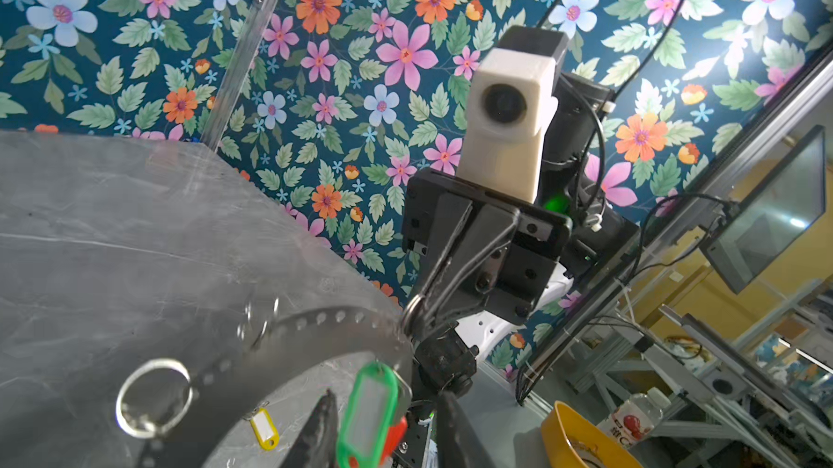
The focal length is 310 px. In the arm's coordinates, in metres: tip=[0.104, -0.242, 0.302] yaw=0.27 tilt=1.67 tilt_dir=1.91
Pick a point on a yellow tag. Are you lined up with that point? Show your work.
Yellow tag: at (262, 422)
Spot straight below the gripper: below the picture
Gap right in the picture ≈ 0.009 m
Gap up in the picture ≈ 0.205 m
Picture right, in the arm's axes = (cos(yaw), sin(yaw)) = (cos(0.27), sin(0.27)) = (0.964, 0.267)
Picture up, in the arm's axes = (-sin(yaw), cos(yaw)) = (-0.267, 0.964)
Move = gap right · picture right + gap up · picture up = 0.009 · (0.964, 0.267) + 0.205 · (-0.267, 0.964) = (-0.046, 0.200) m
New position = tip + move = (0.104, -0.242) + (-0.046, 0.200) = (0.058, -0.042) m
Distance to move = √((-0.046)² + 0.200²) = 0.205 m
Lined up (within 0.02 m)? 0.205 ≥ 0.02, so no
